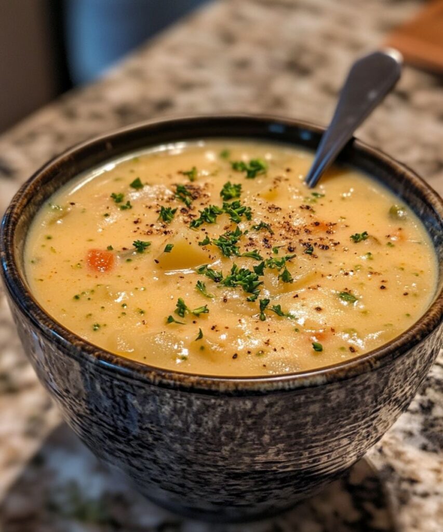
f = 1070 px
> What's the depth of the creamy soup in this frame?
36.0 cm
> How much length does the creamy soup have?
13.7 cm
